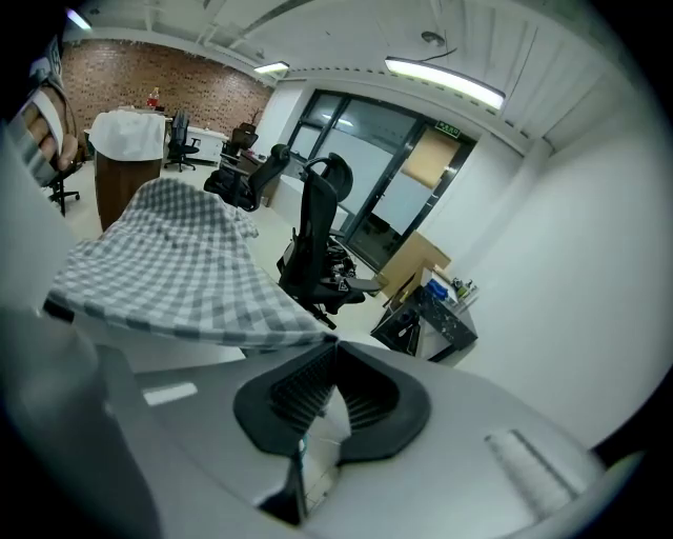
**Question:** camera to the spot at (294, 137) distance pls
A. 3.09 m
B. 1.76 m
**Answer:** A

**Question:** The spot at (204, 160) closer than 6 m to the lens?
A. No
B. Yes
**Answer:** B

**Question:** Say the depth of the spot at (391, 174).
A. 1.08 m
B. 2.28 m
C. 0.51 m
D. 4.82 m
**Answer:** B

**Question:** Work out how far the spot at (441, 181) is from the camera's viewpoint.
A. 1.11 m
B. 1.92 m
**Answer:** B

**Question:** What is the depth value of the spot at (355, 117)?
A. 2.33 m
B. 4.16 m
**Answer:** A

**Question:** How far is the spot at (294, 137) away from the spot at (391, 174)?
A. 2.55 m
B. 0.42 m
C. 0.77 m
D. 1.40 m
**Answer:** A

**Question:** Is the spot at (445, 358) or the spot at (365, 116) the nearer one?
A. the spot at (445, 358)
B. the spot at (365, 116)
**Answer:** A

